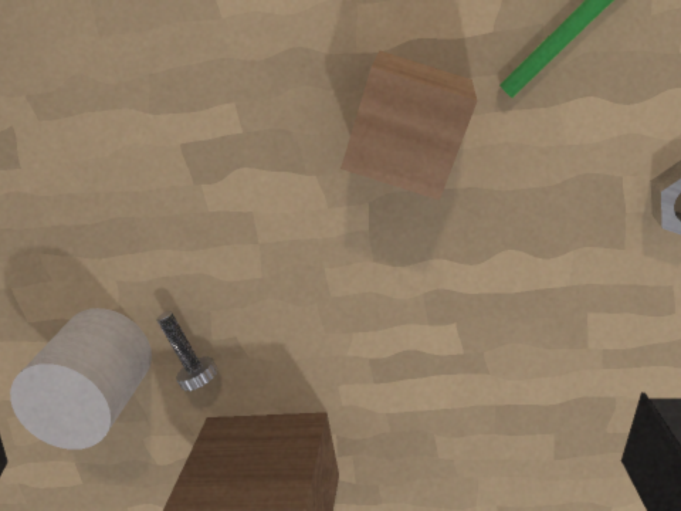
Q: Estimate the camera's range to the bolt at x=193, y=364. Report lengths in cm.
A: 23.8
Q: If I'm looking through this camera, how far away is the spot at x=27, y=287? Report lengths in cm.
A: 24.4
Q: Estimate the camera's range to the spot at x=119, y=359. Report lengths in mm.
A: 229
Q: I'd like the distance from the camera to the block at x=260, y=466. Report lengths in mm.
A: 229
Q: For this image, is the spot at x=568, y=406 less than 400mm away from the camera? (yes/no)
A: Yes
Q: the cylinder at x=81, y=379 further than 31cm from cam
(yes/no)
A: No
